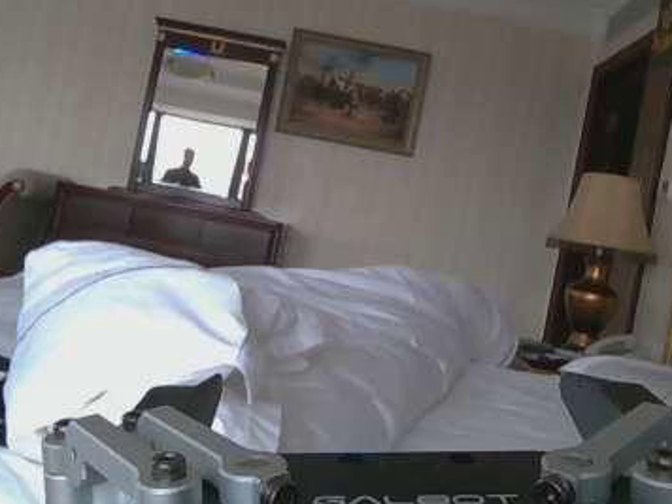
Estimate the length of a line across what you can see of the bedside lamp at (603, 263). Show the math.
Actual size ~ 56.2 cm
Edges: (587, 175), (613, 314)
Size in pixels = sqrt((613 - 587)**2 + (314 - 175)**2) = 141 px
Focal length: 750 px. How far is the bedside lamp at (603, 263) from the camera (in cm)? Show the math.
Depth = focal length * actual size / size in pixels = 750 * 56.2 / 141 = 298.9 cm
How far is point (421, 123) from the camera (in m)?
4.287
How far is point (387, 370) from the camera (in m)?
1.233
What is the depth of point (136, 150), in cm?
419.3
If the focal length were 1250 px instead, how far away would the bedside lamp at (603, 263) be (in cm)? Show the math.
Depth = focal length * actual size / size in pixels = 1250 * 56.2 / 141 = 498.2 cm
